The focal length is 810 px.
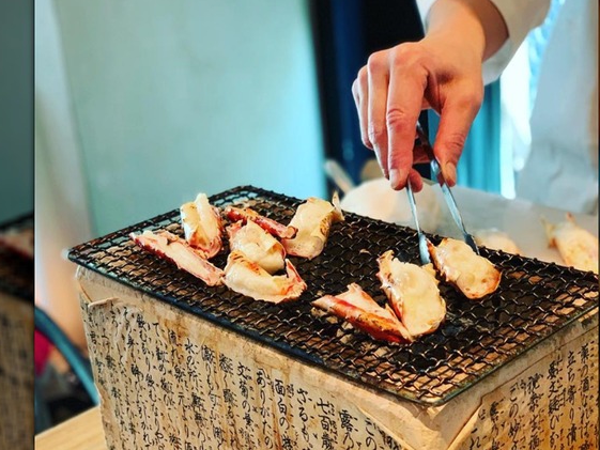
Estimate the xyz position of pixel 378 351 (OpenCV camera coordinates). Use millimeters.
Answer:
(85, 137, 875)

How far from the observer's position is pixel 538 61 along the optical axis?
885 mm

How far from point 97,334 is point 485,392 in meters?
0.56

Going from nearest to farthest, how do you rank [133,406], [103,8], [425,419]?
[425,419] < [103,8] < [133,406]

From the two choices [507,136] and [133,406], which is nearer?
[507,136]

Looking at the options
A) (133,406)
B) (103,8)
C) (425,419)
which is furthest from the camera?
(133,406)

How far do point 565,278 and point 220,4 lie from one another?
1.73ft

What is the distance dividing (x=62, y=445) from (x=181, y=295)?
492 mm

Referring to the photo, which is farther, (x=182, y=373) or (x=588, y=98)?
(x=182, y=373)

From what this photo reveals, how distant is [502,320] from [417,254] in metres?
0.14

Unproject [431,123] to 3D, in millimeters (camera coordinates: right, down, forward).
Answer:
(149, -115, 911)

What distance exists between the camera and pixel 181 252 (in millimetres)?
1055

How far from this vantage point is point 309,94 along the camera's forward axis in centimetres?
97

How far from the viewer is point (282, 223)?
102 cm

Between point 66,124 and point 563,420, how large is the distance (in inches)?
27.7

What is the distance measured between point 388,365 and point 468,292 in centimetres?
16

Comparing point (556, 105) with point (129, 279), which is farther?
point (129, 279)

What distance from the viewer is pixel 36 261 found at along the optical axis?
1.00m

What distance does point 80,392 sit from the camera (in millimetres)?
1189

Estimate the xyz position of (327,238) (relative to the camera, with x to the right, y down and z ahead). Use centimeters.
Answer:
(4, 2, 105)

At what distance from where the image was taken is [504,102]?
898 millimetres

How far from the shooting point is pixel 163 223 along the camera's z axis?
105 centimetres

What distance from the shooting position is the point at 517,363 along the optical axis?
88cm
